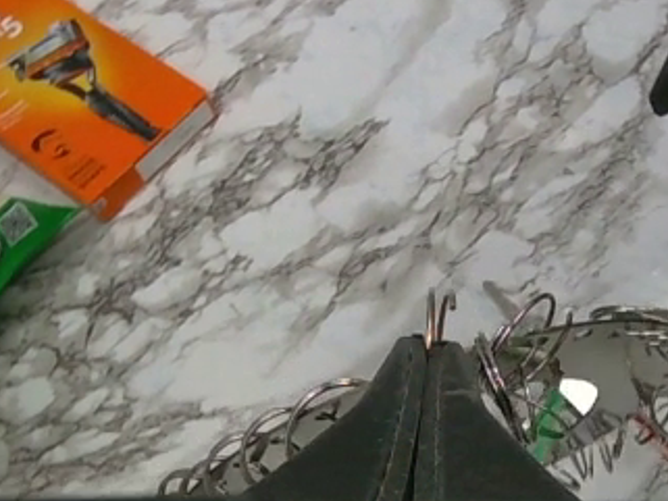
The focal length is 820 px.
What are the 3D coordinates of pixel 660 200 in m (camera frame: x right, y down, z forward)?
(0.194, -0.030, 0.463)

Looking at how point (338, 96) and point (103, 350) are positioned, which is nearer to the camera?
point (103, 350)

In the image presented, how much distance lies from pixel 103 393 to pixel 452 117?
260mm

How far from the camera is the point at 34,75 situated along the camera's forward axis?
548 mm

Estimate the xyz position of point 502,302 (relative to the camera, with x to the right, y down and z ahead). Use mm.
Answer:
(95, 29, 450)

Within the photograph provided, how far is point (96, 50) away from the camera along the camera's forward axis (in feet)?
1.804

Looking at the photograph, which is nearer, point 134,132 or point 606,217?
point 606,217

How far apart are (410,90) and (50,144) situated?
0.221 meters

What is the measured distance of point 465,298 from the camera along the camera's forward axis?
1.493 feet

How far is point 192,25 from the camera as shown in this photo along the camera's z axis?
58.0 centimetres

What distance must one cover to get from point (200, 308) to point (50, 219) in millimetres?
101

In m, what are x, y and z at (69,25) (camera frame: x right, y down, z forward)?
(-0.170, -0.147, 0.564)

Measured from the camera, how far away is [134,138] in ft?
1.683

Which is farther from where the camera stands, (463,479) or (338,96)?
(338,96)

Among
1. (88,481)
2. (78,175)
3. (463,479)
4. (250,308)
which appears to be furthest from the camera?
(78,175)

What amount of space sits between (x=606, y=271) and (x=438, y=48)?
0.193 metres

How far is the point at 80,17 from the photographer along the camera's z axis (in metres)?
0.566

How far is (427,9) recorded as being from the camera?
0.556 meters

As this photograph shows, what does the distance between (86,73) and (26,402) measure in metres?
0.207

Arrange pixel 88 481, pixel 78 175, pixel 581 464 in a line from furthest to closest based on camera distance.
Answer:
pixel 78 175, pixel 88 481, pixel 581 464

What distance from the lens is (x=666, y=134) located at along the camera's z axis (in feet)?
1.585

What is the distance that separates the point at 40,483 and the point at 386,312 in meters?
0.199

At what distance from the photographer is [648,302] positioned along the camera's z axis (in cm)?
43.6
